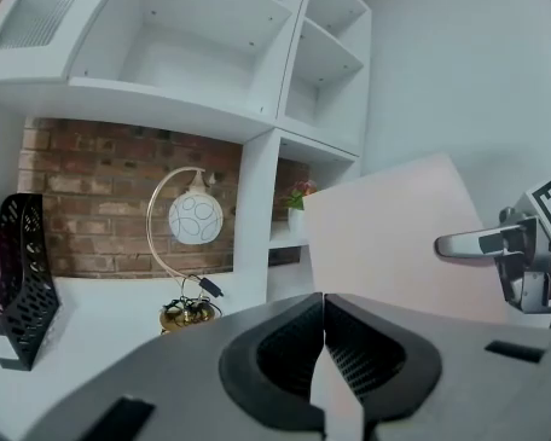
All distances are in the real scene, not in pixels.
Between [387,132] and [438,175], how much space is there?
0.47 m

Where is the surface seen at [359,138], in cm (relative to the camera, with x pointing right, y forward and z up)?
(24.5, 47.6, 25.0)

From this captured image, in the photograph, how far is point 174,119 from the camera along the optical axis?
373 mm

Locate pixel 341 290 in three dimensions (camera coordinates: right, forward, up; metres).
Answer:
(0.081, 0.217, -0.092)

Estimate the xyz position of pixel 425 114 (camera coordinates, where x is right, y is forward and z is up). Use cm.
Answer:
(46.8, 40.0, 34.6)

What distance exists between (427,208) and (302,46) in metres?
0.57

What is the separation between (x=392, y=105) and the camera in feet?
1.65

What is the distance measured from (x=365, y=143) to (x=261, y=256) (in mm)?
575

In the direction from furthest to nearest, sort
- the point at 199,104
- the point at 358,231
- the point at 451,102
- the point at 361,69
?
the point at 361,69 > the point at 451,102 > the point at 199,104 > the point at 358,231

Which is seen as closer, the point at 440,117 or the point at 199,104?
the point at 199,104

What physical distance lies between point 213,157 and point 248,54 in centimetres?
36.4

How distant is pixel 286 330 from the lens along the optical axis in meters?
0.07

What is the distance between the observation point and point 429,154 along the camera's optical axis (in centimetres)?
40.8

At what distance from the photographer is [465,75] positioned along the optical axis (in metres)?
0.26

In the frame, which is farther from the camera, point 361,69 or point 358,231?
point 361,69

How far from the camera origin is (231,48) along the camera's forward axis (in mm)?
453

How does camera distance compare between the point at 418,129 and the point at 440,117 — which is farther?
the point at 418,129

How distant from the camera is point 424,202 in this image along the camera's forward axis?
0.19 meters

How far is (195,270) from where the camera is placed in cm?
64.7

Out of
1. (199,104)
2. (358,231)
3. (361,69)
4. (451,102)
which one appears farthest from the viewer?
(361,69)

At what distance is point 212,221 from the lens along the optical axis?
43.7cm

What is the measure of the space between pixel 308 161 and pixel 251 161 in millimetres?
233

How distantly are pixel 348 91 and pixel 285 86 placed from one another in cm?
30.3
